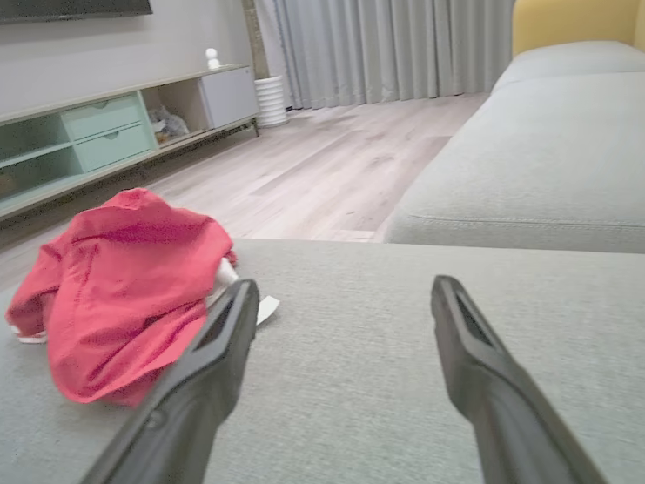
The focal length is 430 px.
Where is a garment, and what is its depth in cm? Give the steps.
Pixel: (121, 292)
Endpoints: (52, 377), (183, 208)
Size in pixels = √((183 - 52)² + (377 - 208)²) = 214 px
Real size ≈ 15.6 cm
Distance = focal length × real size / size in pixels = 430 × 15.6 / 214 = 31.3 cm
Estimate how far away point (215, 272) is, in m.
0.364
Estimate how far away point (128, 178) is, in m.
2.510
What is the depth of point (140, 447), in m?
0.065
